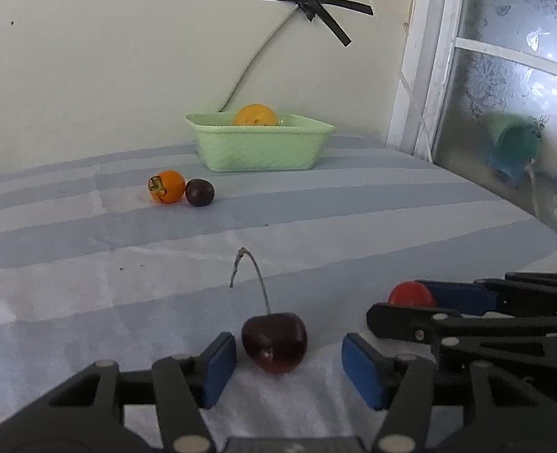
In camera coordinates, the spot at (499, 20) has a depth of 48 cm.
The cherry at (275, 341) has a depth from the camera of 15 cm.
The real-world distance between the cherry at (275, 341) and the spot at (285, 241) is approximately 12 cm.
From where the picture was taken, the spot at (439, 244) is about 28 cm away.
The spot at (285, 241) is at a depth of 26 cm.
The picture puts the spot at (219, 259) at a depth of 23 cm.
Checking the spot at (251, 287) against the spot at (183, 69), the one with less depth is the spot at (251, 287).
